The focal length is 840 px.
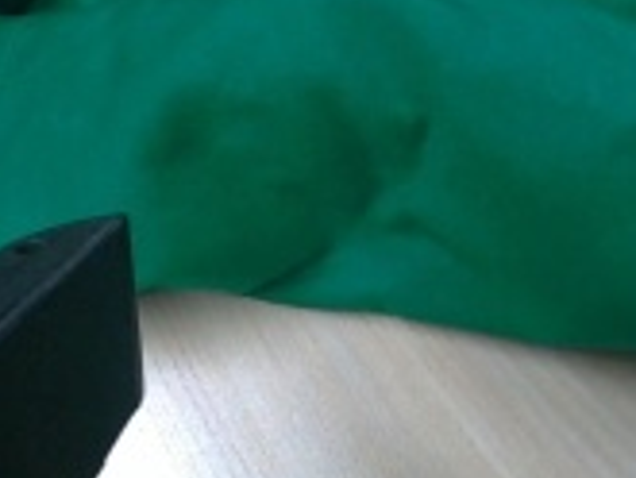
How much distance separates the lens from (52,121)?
0.172 metres

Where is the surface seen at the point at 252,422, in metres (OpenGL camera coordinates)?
(-0.012, -0.037, -0.177)

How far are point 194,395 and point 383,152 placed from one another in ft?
0.215

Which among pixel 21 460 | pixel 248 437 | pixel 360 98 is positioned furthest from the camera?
pixel 248 437

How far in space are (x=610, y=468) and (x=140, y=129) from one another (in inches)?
4.38

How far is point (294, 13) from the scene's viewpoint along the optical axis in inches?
6.06

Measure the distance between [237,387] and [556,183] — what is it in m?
0.081

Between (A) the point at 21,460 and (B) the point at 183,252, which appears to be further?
(B) the point at 183,252

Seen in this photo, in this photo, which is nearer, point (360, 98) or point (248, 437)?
point (360, 98)

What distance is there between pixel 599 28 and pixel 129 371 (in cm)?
10.7

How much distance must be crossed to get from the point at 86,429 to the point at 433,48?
0.303 feet

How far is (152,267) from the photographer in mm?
169

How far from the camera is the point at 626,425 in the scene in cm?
16.3

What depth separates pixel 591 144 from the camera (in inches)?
5.41

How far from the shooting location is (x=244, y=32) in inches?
6.14

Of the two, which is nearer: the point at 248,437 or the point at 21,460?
the point at 21,460

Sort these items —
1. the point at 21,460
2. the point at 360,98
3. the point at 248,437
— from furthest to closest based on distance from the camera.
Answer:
the point at 248,437, the point at 360,98, the point at 21,460

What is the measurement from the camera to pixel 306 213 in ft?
0.559

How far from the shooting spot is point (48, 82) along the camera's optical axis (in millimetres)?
175

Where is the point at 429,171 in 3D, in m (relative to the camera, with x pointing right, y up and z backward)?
(0.021, 0.013, -0.156)

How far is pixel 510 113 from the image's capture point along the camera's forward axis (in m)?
0.143

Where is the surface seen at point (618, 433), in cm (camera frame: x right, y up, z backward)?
(6.0, -3.9, -16.3)

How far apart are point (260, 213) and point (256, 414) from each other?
0.137 ft
